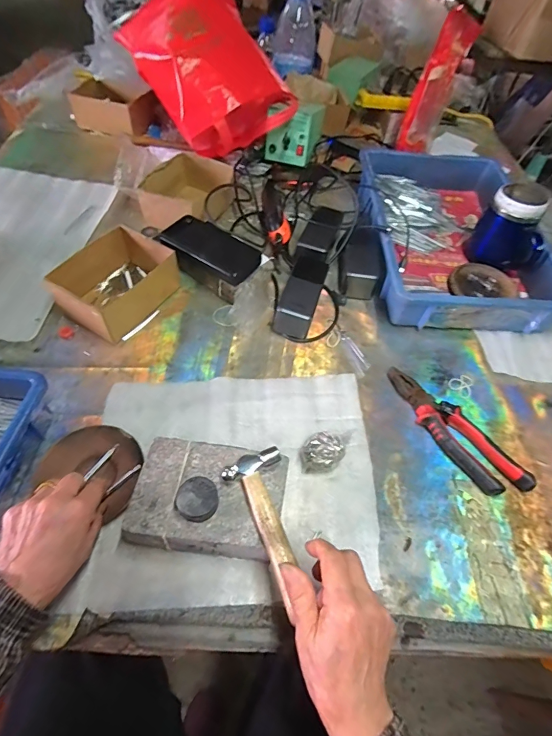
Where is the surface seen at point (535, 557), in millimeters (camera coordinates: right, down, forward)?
(291, 212, 438)

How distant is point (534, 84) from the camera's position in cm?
178.6

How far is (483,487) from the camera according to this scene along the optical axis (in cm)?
47.4

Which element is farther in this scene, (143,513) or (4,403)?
(4,403)

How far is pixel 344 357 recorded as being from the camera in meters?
0.580

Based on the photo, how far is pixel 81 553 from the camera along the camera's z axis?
35.4 centimetres

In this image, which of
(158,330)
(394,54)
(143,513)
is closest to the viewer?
(143,513)

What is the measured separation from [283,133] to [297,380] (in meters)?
0.556

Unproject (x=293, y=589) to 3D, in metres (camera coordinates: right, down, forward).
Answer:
(0.014, 0.180, 0.318)

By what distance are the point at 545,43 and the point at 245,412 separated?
143.4 cm

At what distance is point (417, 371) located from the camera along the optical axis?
1.904ft

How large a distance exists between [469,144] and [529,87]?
47.68 inches

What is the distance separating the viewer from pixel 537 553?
17.34 inches

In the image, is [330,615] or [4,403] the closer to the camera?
[330,615]

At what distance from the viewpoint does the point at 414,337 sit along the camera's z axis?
615 millimetres

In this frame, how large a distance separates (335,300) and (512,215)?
12.69 inches

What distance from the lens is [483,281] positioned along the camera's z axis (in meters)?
0.695

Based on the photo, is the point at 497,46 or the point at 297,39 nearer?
the point at 297,39

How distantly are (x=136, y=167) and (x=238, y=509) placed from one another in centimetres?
61.1

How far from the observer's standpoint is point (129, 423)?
485 mm

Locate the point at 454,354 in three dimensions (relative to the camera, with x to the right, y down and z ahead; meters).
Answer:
(0.271, -0.021, 0.597)

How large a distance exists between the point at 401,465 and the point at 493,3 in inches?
59.79

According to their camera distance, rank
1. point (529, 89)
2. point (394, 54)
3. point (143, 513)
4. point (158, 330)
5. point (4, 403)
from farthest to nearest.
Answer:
1. point (529, 89)
2. point (394, 54)
3. point (158, 330)
4. point (4, 403)
5. point (143, 513)
